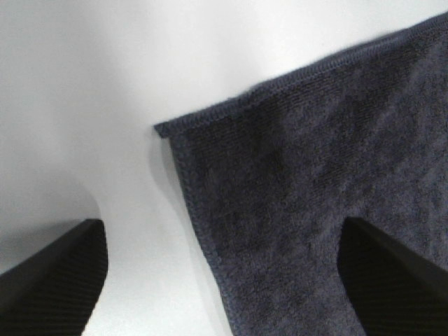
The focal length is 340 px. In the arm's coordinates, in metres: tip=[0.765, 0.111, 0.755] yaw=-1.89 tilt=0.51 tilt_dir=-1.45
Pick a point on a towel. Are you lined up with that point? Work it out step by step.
Towel: at (339, 138)
Going straight down, the gripper lands at: (198, 223)
Gap right in the picture ~ 0.073 m
Gap up in the picture ~ 0.033 m
Picture right, in the arm's axes = (cos(yaw), sin(yaw)) = (cos(-1.89), sin(-1.89)) = (-0.314, -0.949)
Picture up, in the arm's axes = (-sin(yaw), cos(yaw)) = (0.949, -0.314)
Move = gap right * picture right + gap up * picture up = 0.073 * (-0.314, -0.949) + 0.033 * (0.949, -0.314) = (0.008, -0.080) m
Target = tip + move = (0.765, 0.111) + (0.008, -0.080) = (0.773, 0.031) m
Length of the move = sqrt(0.008**2 + (-0.080)**2) = 0.080 m
Lined up (within 0.02 m)? 0.080 >= 0.02, so no
